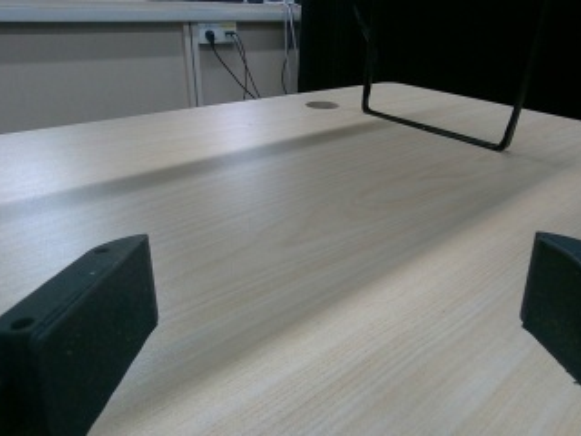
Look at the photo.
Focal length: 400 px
Prompt: Depth-wise, the surface at (540, 204) or the surface at (39, 111): which comes first?
Response: The surface at (540, 204)

Prompt: Let me check the distance from the surface at (39, 111) to the surface at (304, 231). (in centimetres)
Response: 149.0 centimeters

Prompt: How far back from the lens is the surface at (480, 115) (centimetres)?
Response: 53.9 centimeters

Prompt: What distance separates the surface at (304, 231) from the camera (centimetres)?
Response: 25.9 centimeters

Prompt: is the surface at (329, 202) closer than 20 centimeters to the camera
Write 1 for yes and 0 for no.
Response: 0

